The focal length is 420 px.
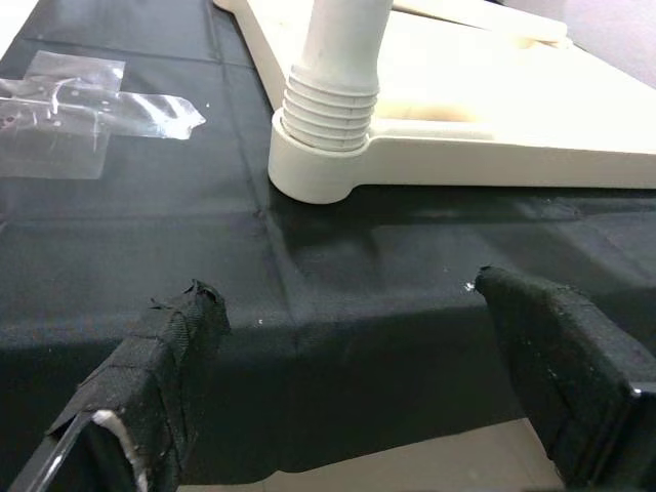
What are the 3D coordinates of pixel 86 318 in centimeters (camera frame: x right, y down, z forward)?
(-9.7, 2.8, 16.4)

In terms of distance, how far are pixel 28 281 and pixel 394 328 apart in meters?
0.161

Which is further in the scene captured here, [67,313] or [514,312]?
[67,313]

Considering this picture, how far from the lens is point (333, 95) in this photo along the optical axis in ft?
0.656

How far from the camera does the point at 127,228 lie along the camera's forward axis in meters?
0.201

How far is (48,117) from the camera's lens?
0.791 ft

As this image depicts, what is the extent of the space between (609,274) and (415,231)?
139 millimetres

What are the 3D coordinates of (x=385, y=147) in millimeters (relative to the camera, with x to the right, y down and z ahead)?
(34, -61, 256)

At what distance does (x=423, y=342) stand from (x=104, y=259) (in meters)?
0.159

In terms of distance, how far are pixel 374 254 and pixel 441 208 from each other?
0.242 ft

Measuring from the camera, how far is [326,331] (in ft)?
0.628

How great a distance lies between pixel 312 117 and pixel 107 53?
214 millimetres

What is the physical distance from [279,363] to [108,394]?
0.125 m

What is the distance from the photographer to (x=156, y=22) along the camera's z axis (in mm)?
387

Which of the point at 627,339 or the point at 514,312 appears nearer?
the point at 627,339

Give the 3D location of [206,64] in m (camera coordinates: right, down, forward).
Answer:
(-0.105, -0.154, 0.348)

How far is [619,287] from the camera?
269 mm

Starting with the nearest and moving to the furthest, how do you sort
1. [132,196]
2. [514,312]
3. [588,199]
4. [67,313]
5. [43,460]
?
[43,460]
[514,312]
[67,313]
[132,196]
[588,199]

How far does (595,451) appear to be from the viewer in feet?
0.215

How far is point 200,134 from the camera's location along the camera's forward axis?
0.269 meters

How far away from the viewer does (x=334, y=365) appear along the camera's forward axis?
19.6 cm

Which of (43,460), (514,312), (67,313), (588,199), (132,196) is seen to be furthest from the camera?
(588,199)
